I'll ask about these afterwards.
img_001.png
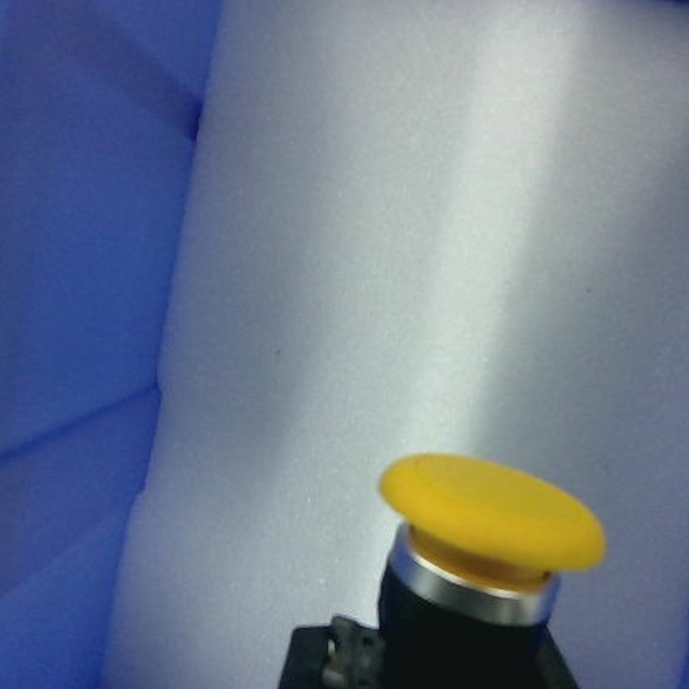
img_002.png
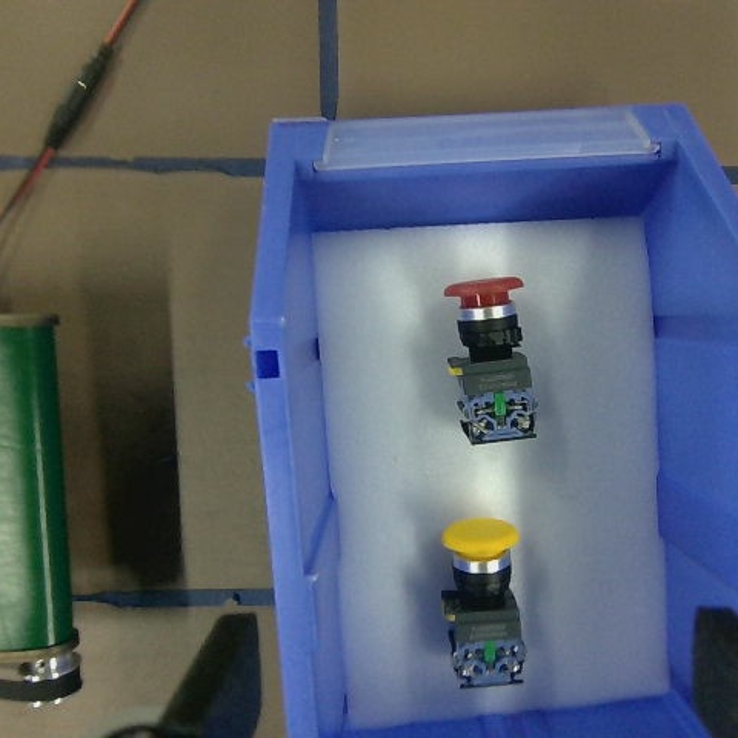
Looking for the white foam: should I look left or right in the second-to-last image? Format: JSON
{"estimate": "right"}
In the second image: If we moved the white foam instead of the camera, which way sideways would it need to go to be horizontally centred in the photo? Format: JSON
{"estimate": "left"}
